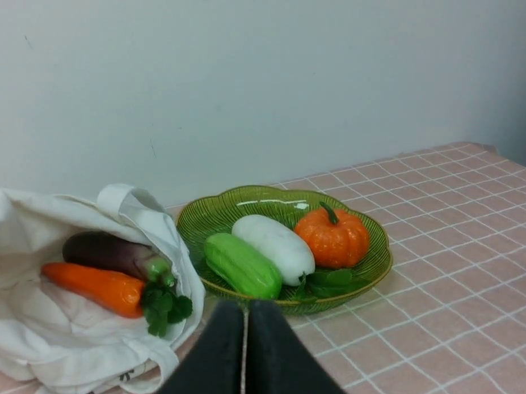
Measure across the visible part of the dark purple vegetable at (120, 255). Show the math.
Physical size ≈ 3.1 cm
Edge pixels: (117, 271), (125, 239)
Size in the image = √((125 - 117)² + (271 - 239)²) = 33 px
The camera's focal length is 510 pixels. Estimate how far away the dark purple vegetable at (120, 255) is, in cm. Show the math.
Depth = focal length × physical size / size in the image = 510 × 3.1 / 33 = 47.9 cm
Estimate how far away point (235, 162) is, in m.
0.740
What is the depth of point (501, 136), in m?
1.029
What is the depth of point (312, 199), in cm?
66.4
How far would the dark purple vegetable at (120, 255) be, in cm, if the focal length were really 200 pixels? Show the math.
Depth = focal length × physical size / size in the image = 200 × 3.1 / 33 = 18.8 cm
